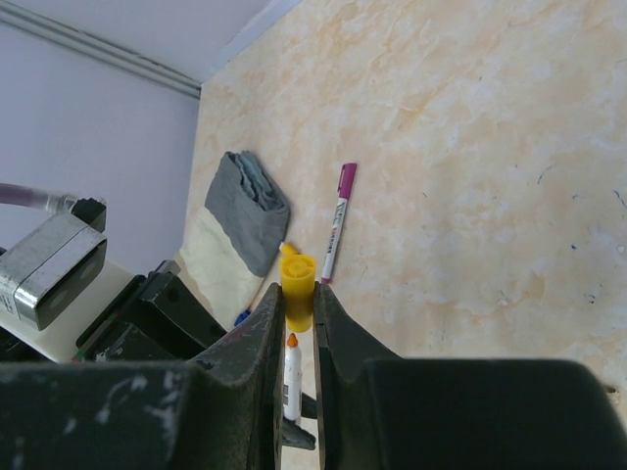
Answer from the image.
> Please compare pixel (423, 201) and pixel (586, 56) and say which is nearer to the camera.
Pixel (586, 56).
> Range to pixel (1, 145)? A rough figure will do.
67 centimetres.
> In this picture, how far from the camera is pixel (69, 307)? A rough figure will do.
19 centimetres.
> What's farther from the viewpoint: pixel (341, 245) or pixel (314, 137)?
Pixel (314, 137).
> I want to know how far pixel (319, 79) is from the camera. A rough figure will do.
52 centimetres.
